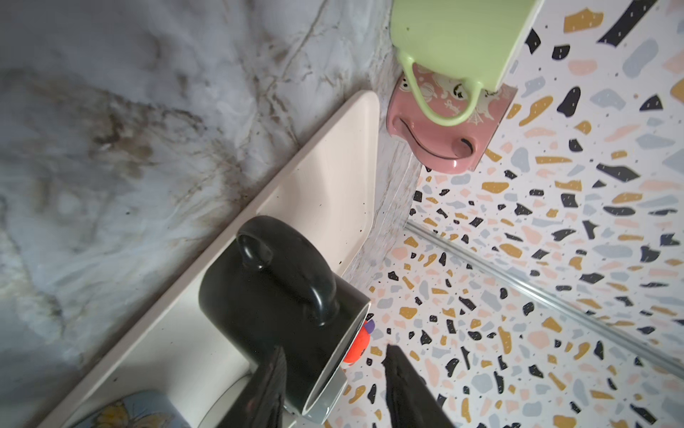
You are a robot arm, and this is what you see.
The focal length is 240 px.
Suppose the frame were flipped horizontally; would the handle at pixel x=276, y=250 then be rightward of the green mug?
Yes
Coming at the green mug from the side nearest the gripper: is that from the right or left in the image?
Left
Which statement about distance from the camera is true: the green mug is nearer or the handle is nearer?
The handle is nearer
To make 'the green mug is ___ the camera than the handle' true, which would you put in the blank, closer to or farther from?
Farther from
